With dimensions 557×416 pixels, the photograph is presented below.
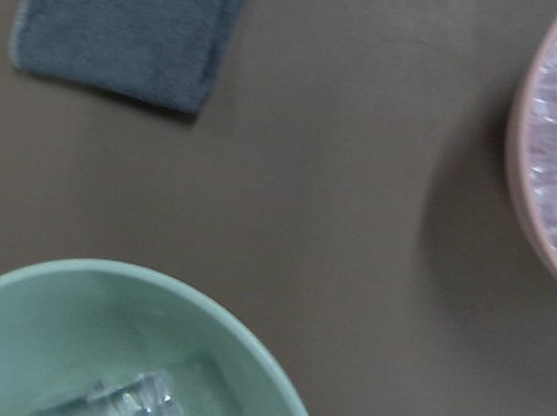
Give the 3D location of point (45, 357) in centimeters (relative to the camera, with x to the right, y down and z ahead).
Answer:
(-8.2, 5.2, 19.7)

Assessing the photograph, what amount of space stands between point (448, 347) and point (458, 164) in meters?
0.110

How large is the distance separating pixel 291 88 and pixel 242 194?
0.072 metres

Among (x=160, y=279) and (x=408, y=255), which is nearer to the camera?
(x=160, y=279)

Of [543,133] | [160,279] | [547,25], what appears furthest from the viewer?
[547,25]

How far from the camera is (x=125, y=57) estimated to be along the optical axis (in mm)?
339

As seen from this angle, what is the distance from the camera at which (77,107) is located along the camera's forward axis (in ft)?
1.141

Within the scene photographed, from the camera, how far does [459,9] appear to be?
1.104 feet

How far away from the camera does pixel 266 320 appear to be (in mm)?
341

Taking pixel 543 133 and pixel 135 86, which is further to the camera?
pixel 135 86

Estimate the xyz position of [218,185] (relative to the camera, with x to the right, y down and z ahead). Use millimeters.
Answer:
(-37, -14, 343)

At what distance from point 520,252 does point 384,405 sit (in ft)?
0.400

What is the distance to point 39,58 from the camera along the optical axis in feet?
1.132

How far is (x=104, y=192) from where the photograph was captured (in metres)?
0.346

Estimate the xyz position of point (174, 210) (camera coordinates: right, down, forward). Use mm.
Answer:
(-64, 1, 344)

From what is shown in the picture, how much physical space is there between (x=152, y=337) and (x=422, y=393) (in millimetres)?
196

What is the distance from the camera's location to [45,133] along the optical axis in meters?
0.348

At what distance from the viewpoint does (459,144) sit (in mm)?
336

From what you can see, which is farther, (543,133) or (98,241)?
(98,241)

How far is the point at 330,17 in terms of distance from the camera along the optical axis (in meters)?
0.341

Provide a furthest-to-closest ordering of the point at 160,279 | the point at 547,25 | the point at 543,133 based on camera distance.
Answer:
the point at 547,25 > the point at 543,133 > the point at 160,279

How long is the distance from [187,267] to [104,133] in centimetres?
9.9

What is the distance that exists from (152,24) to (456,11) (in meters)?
0.185
